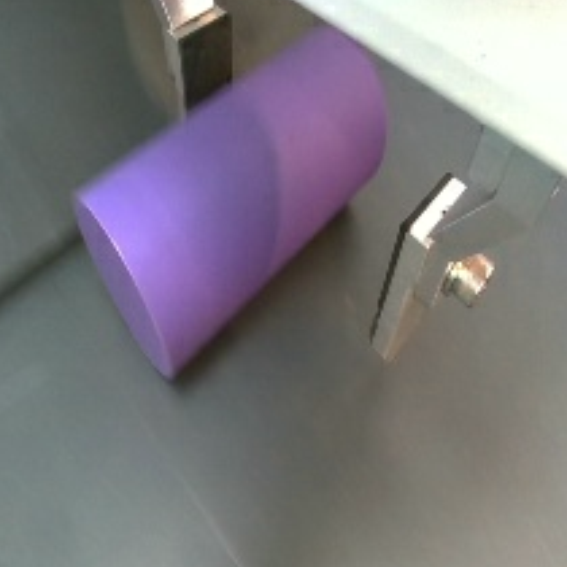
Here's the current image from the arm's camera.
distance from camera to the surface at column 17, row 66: 15 cm.
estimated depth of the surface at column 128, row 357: 15 cm.
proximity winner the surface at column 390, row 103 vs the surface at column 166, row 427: The surface at column 166, row 427.
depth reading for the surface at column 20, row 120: 15 cm.
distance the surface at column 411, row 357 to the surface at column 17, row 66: 16 cm.
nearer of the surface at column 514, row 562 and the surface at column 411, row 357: The surface at column 514, row 562.
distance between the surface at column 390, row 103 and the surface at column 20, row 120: 17 cm.
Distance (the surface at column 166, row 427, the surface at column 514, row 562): 11 cm.
